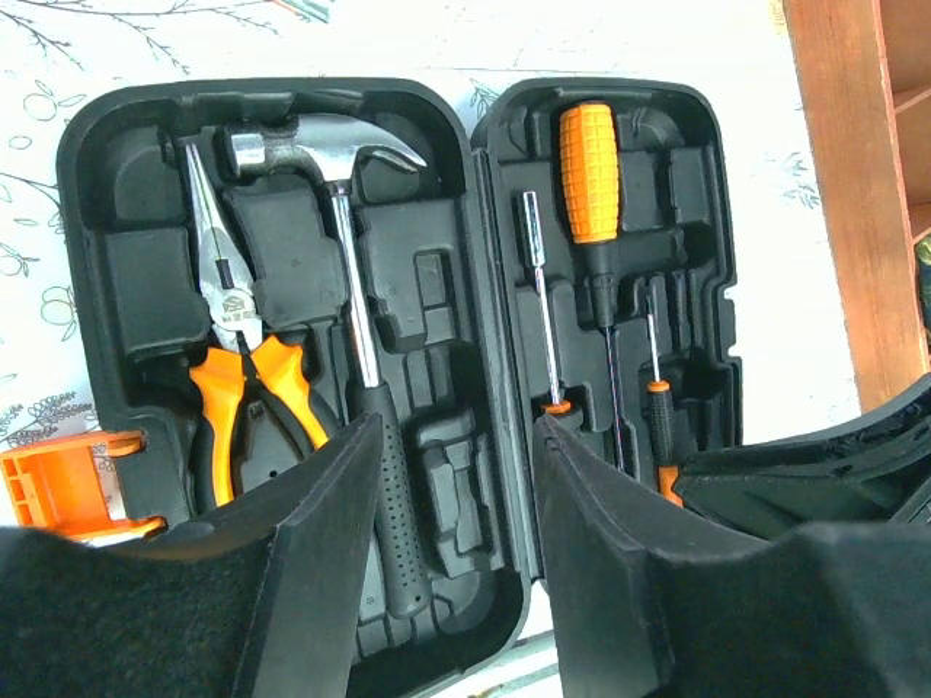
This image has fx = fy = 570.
Toward which side of the frame must the black tool case at (441, 246) be moved to get to the orange-handled pliers at (224, 279)? Say left or right.
left
Relative to the orange-and-black screwdriver at (661, 415), is the black tool case at (441, 246) on the left or the right in the image?
left
The orange-and-black screwdriver at (661, 415) is fixed in place; which horizontal direction should the hammer at (322, 146) be shifted to reach it?
right
Is the orange-handled pliers at (224, 279) supposed to come closer to the camera or go farther from the camera to get to the orange-and-black screwdriver at (661, 415)?
farther
The orange-and-black screwdriver at (661, 415) stays where it is. Does the hammer at (322, 146) need to move up or down in the image to get there?
down
In image coordinates, must the hammer at (322, 146) move up or down to reach the orange-handled pliers at (224, 279)?
down
Is 7 cm of forward travel enough to carry the fingertips beyond the point where they line up with the hammer at (322, 146)? Write 1 for yes and 0 for no.
0
